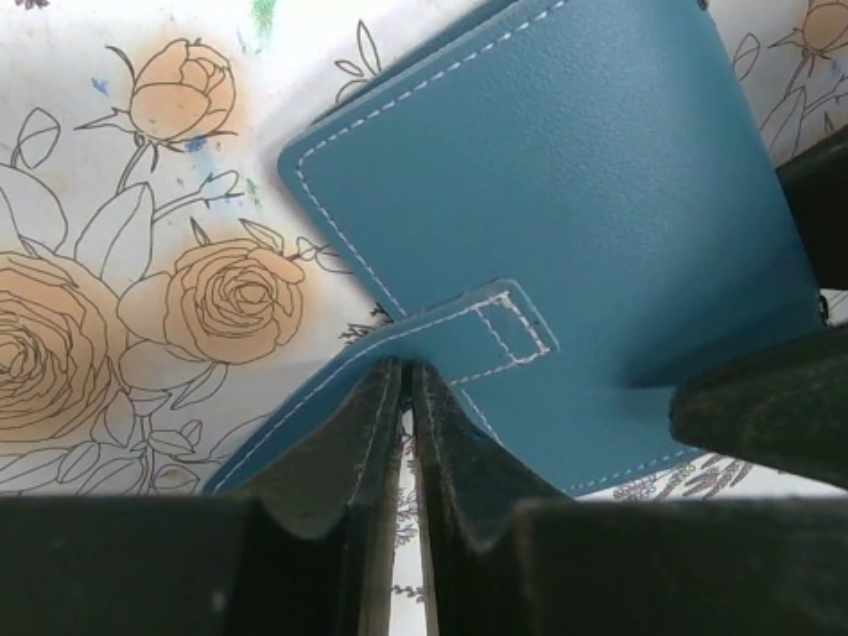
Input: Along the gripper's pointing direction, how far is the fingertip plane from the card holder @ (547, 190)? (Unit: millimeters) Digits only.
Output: 13
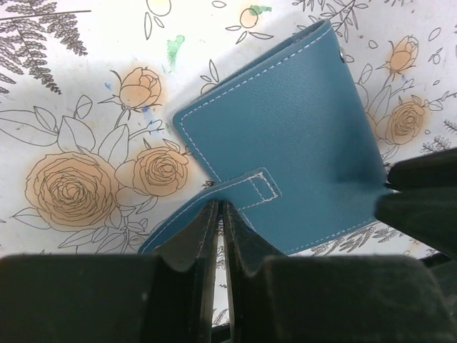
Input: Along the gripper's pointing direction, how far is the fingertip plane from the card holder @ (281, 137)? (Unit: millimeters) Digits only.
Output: 13
